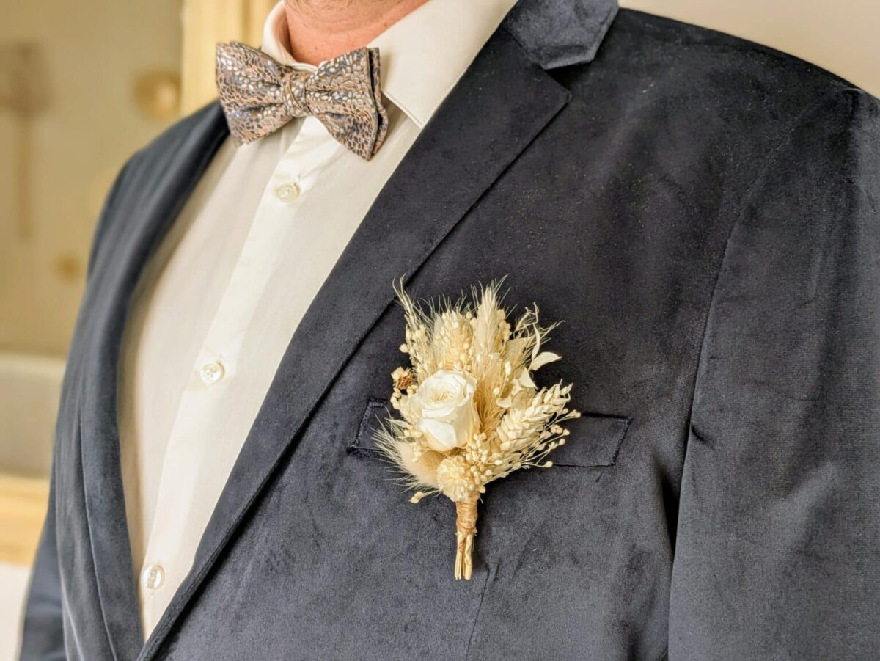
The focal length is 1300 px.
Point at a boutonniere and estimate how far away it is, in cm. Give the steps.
Pixel: (471, 404)
Endpoints: (456, 576), (485, 287)
Size in pixels = √((485 - 456)² + (576 - 287)²) = 290 px
True size ≈ 12.4 cm
Depth = focal length × true size / size in pixels = 1300 × 12.4 / 290 = 55.6 cm
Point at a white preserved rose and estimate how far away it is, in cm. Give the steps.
Pixel: (446, 409)
Endpoints: (445, 452), (447, 370)
Size in pixels = √((447 - 445)² + (452 - 370)²) = 82 px
True size ≈ 3.4 cm
Depth = focal length × true size / size in pixels = 1300 × 3.4 / 82 = 53.9 cm
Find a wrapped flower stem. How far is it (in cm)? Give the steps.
Pixel: (465, 536)
Endpoints: (462, 577), (469, 496)
Size in pixels = √((469 - 462)² + (577 - 496)²) = 81 px
True size ≈ 3.6 cm
Depth = focal length × true size / size in pixels = 1300 × 3.6 / 81 = 57.8 cm
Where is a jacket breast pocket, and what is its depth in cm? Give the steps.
Pixel: (575, 452)
Endpoints: (358, 431), (622, 444)
Size in pixels = √((622 - 358)² + (444 - 431)²) = 264 px
True size ≈ 11.8 cm
Depth = focal length × true size / size in pixels = 1300 × 11.8 / 264 = 58.1 cm
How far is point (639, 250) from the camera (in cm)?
60.3
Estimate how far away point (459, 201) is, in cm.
61.7
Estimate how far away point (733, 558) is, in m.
0.566
